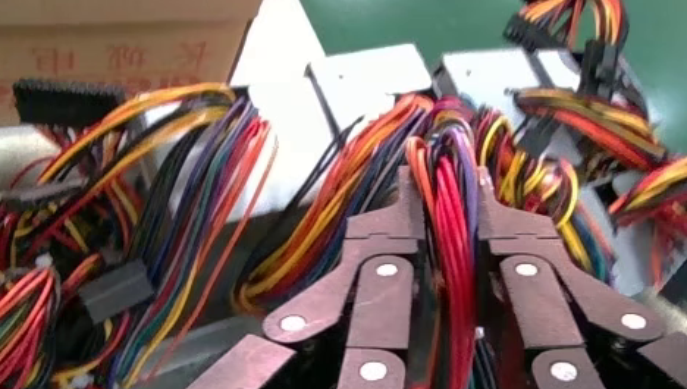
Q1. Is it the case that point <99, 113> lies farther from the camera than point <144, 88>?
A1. nope

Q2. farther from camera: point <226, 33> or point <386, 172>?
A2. point <226, 33>

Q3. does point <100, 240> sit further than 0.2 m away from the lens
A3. yep

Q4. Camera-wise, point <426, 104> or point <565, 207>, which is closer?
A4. point <565, 207>

